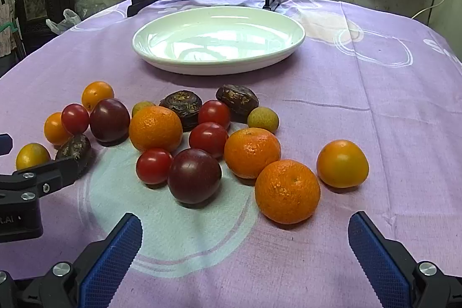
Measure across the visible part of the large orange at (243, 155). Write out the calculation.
Real size ≈ 4.0 cm
Opposite edges: (229, 167), (271, 133)
Size in the image = √((271 − 229)² + (167 − 133)²) = 54 px
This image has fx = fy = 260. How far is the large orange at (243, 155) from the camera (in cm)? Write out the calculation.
Distance = focal length × real size / size in the image = 260 × 4.0 / 54 = 19.3 cm
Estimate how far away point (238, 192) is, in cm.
19.2
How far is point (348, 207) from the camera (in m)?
0.180
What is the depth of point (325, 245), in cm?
15.8
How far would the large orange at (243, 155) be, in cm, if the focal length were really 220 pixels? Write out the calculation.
Distance = focal length × real size / size in the image = 220 × 4.0 / 54 = 16.3 cm
